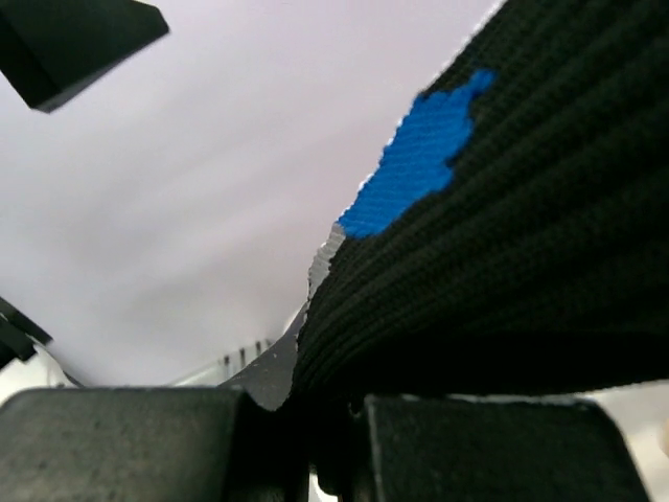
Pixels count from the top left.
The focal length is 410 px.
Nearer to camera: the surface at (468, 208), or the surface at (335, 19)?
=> the surface at (468, 208)
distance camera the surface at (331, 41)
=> about 47.2 cm
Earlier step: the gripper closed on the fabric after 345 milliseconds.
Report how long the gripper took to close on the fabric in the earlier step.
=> The gripper took 345 milliseconds to close on the fabric.
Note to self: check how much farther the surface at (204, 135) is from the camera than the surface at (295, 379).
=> about 41.5 cm
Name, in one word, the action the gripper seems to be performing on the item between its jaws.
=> Grasping
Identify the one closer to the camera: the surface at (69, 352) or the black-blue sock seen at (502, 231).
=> the black-blue sock seen at (502, 231)
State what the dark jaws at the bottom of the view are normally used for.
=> They are normally used for gripping and holding objects.
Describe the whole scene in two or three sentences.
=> A ribbed, dark knitted fabric item with a bright blue patch fills much of the right side of the view, with its lower end at the dark gripper jaws. Behind it is a plain, pale surface. Dark objects show at the left edge, and a pale item with dark stripes is partly visible lower down.
